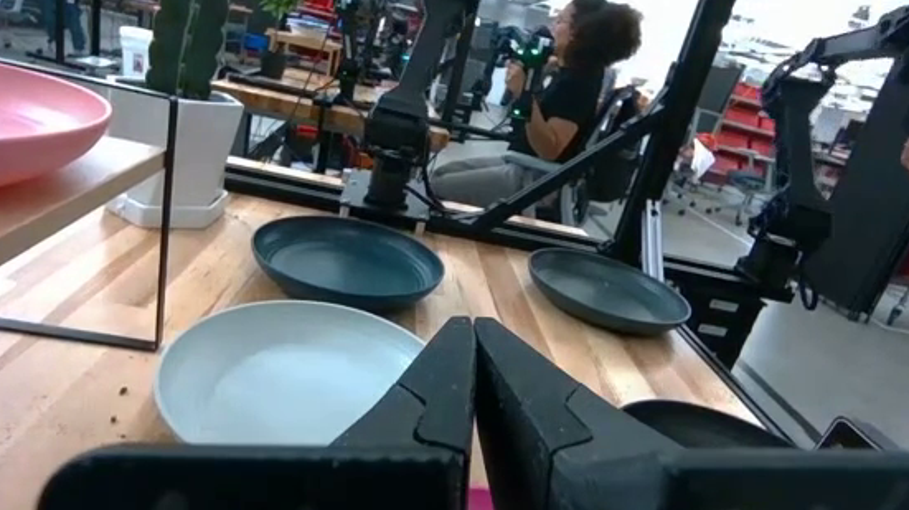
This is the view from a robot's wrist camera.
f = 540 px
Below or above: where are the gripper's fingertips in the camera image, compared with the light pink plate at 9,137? In the camera image, the gripper's fingertips are below the light pink plate at 9,137.
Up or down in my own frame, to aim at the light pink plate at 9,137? Needs to go up.
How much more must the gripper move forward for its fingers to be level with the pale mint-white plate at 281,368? Approximately 0.254 metres.
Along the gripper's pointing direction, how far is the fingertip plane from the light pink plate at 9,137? It's 0.097 metres.
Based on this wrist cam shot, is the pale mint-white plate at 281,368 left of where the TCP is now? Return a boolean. True
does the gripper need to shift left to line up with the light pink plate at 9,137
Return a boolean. True
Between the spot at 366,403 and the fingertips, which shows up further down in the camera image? The spot at 366,403 is further down in the camera image.
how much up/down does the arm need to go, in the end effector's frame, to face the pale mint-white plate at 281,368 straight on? 0.170 metres down in the wrist view.
